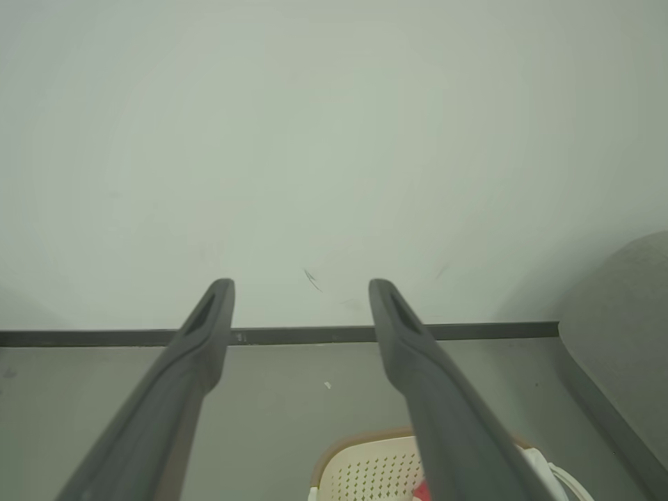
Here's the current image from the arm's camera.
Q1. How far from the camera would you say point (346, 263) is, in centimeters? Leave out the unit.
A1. 62.6

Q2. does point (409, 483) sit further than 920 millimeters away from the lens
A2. no

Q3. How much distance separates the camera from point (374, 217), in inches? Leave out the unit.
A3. 22.9

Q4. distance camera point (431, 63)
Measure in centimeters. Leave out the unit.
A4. 46.1

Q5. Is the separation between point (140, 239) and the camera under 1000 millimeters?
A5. yes

